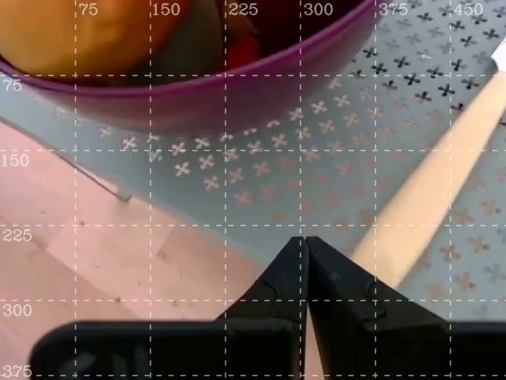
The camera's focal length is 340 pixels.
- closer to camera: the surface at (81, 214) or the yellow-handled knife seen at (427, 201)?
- I'd say the yellow-handled knife seen at (427, 201).
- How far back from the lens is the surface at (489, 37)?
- 15.8 cm.
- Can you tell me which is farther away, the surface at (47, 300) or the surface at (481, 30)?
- The surface at (47, 300) is further away.
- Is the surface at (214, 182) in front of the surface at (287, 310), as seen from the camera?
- nope
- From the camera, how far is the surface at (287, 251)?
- It's roughly 9.2 cm from the lens.
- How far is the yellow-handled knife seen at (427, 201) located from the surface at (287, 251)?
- Straight line: 6.7 cm.
